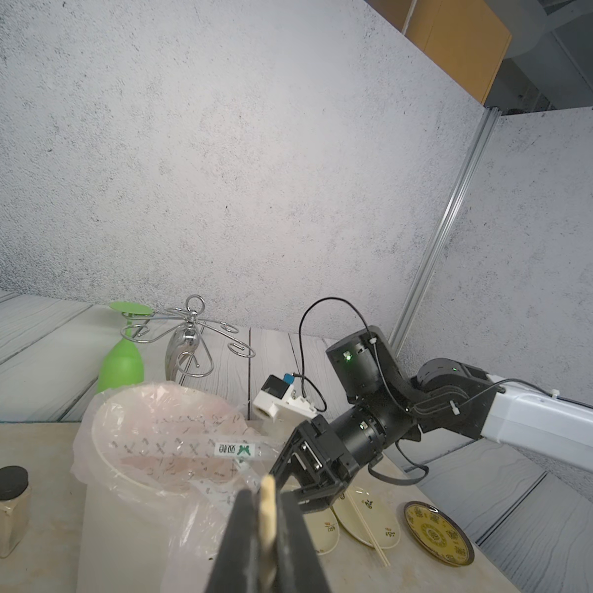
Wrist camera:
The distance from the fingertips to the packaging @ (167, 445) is 339 mm.
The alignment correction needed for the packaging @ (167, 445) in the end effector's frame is 107 mm to the left and 226 mm down.
